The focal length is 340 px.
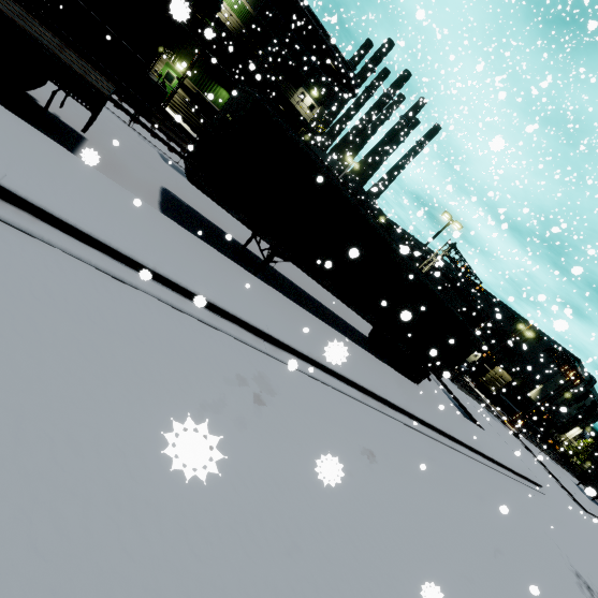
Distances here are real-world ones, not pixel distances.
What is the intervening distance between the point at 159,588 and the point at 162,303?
3961 mm

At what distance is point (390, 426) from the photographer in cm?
960

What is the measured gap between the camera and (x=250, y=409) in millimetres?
5252

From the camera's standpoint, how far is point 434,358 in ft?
55.1

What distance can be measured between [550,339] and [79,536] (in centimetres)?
8540

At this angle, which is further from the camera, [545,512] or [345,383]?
[545,512]

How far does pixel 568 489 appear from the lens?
34851 mm

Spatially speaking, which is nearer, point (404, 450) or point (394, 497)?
point (394, 497)

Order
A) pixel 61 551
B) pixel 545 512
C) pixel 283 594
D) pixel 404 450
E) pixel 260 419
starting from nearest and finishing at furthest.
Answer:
pixel 61 551 < pixel 283 594 < pixel 260 419 < pixel 404 450 < pixel 545 512

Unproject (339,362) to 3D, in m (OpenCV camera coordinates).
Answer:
(0.27, 0.44, 2.36)

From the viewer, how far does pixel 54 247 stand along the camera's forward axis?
464 centimetres

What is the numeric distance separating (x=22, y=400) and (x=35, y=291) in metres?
1.53

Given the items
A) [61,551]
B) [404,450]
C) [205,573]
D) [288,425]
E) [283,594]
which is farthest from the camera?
[404,450]

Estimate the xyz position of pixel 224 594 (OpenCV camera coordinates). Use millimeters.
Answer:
(-651, 2588, 2891)

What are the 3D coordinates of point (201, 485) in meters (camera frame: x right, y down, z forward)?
(-1.04, 2.00, 3.55)

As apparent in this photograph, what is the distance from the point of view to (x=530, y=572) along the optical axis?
362 inches

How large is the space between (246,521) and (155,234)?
17.8 feet

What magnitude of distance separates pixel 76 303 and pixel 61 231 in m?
1.47

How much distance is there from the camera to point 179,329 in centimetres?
544

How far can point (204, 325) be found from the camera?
6.13 metres

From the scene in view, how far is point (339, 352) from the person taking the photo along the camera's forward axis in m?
2.36

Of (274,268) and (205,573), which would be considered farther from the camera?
(274,268)

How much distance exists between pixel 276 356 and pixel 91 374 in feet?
13.5
